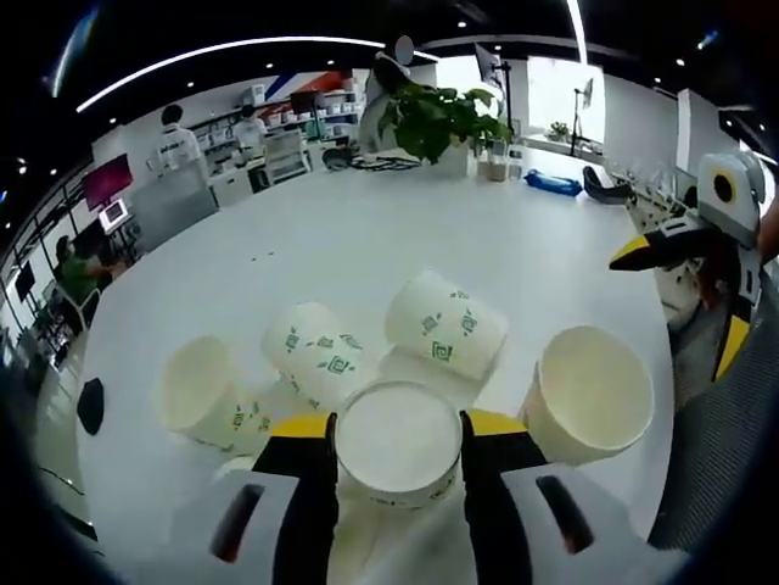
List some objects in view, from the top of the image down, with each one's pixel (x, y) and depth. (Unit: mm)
1. computer monitor: [301, 102]; 2949 mm
2. green potted plant: [431, 124]; 579 mm
3. green potted plant: [559, 131]; 2823 mm
4. black plastic object: [332, 159]; 915 mm
5. blue plastic package: [566, 187]; 573 mm

